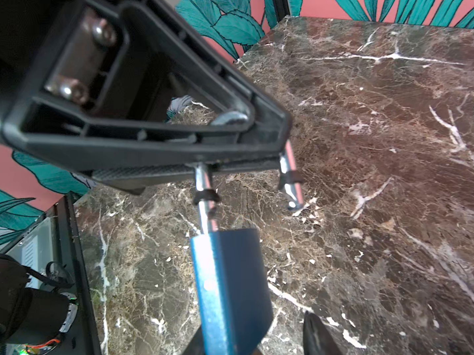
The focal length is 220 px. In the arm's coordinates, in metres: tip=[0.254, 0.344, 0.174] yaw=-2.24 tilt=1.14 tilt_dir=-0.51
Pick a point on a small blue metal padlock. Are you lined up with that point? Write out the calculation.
Small blue metal padlock: at (231, 295)
Spot straight below the gripper: (256, 325)
Gap right in the picture ≈ 0.006 m (measured in the arm's xy plane; from this camera angle, the point appears left of the landing spot)
Gap up in the picture ≈ 0.001 m
Picture right, in the arm's axes = (cos(yaw), sin(yaw)) = (cos(-2.24), sin(-2.24)) = (-0.620, -0.784)
Picture up, in the arm's axes = (-sin(yaw), cos(yaw)) = (0.784, -0.620)
Move = gap right × picture right + gap up × picture up = 0.006 × (-0.620, -0.784) + 0.001 × (0.784, -0.620) = (-0.003, -0.005) m
New position = tip + move = (0.254, 0.344) + (-0.003, -0.005) = (0.251, 0.339) m
Length of the move = √((-0.003)² + (-0.005)²) = 0.006 m
Lined up (within 0.02 m)? 0.006 < 0.02, so yes
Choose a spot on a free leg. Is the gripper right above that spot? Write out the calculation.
Free leg: at (291, 187)
Spot straight below the gripper: (256, 325)
Gap right in the picture ≈ 0.027 m
Gap up in the picture ≈ 0.030 m
Picture right, in the arm's axes = (cos(yaw), sin(yaw)) = (cos(-2.24), sin(-2.24)) = (-0.620, -0.784)
Picture up, in the arm's axes = (-sin(yaw), cos(yaw)) = (0.784, -0.620)
Move = gap right × picture right + gap up × picture up = 0.027 × (-0.620, -0.784) + 0.030 × (0.784, -0.620) = (0.007, -0.040) m
New position = tip + move = (0.254, 0.344) + (0.007, -0.040) = (0.261, 0.304) m
Length of the move = √(0.007² + (-0.040)²) = 0.041 m
Lined up (within 0.02 m)? 0.041 ≥ 0.02, so no
